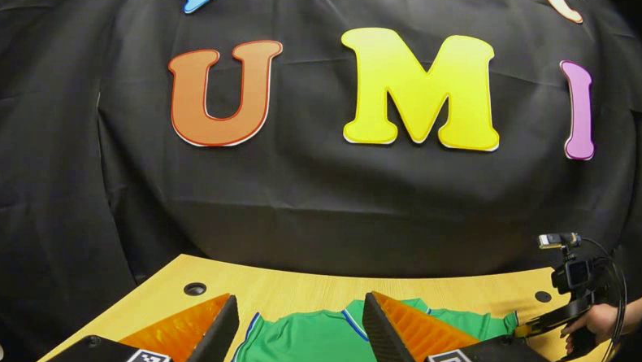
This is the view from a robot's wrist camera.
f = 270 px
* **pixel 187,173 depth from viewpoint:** 58.2 cm
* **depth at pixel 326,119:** 51.6 cm
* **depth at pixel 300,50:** 50.5 cm
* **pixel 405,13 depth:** 44.1 cm
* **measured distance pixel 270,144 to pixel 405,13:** 45.8 cm
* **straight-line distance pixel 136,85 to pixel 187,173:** 33.2 cm
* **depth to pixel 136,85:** 53.7 cm
